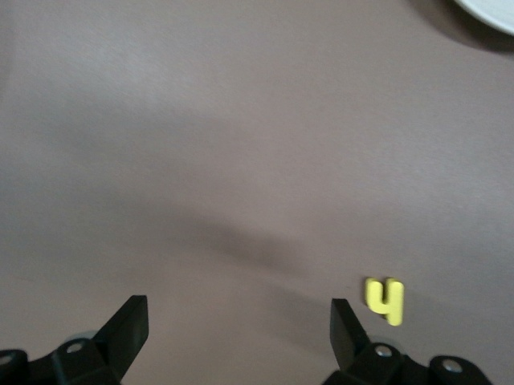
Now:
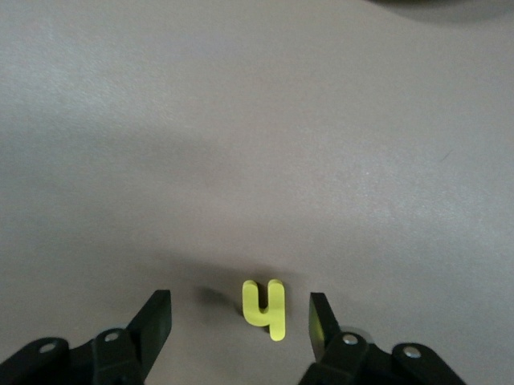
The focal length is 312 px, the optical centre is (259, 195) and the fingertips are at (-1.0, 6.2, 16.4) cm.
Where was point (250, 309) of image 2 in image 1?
[375, 300]
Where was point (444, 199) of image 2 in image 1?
out of view
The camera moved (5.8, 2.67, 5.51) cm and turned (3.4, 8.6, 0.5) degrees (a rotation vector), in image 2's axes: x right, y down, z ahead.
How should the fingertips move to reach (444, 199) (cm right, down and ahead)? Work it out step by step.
In image 1: out of view, so can't triangulate
Depth ≈ 17.8 cm
Right of the camera = (x - centre x) · depth / focal length = (444 - 259) · 17.8 / 312 = 10.6 cm
Down from the camera = (y - centre y) · depth / focal length = (199 - 195) · 17.8 / 312 = 0.2 cm
Offset = (right, down, depth) - fingertips = (10.6, 0.2, 17.8) - (-1.0, 6.2, 16.4) = (11.6, -6.0, 1.4) cm
Is that point where the fingertips would close? no
